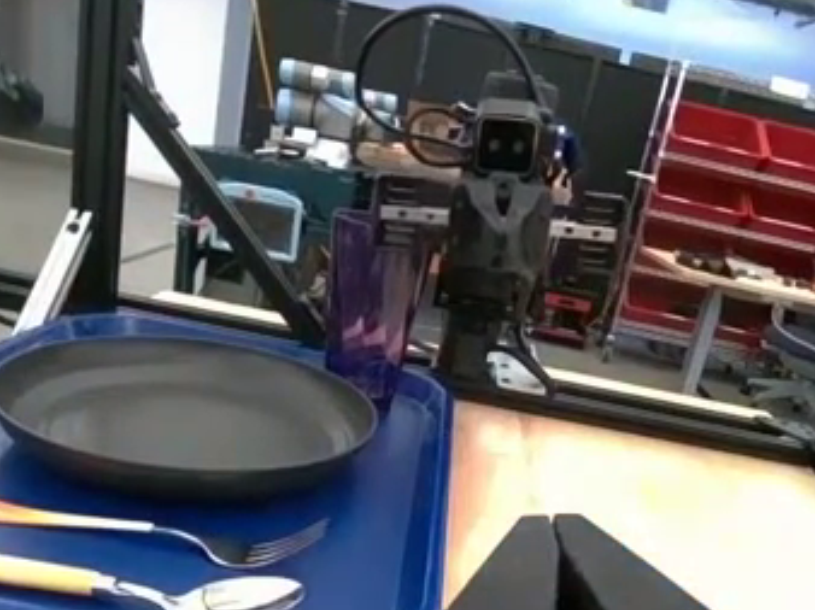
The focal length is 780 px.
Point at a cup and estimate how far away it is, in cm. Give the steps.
Location: (374, 266)
Endpoints: (328, 309), (412, 313)
Size in pixels = sqrt((412 - 328)^2 + (313 - 309)^2) = 84 px
True size ≈ 7.0 cm
Distance from the camera = focal length * true size / size in pixels = 780 * 7.0 / 84 = 65.0 cm
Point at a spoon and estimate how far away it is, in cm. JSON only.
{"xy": [239, 601], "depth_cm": 35.4}
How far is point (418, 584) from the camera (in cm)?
40.1
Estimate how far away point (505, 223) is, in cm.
51.2
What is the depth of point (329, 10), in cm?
384.0
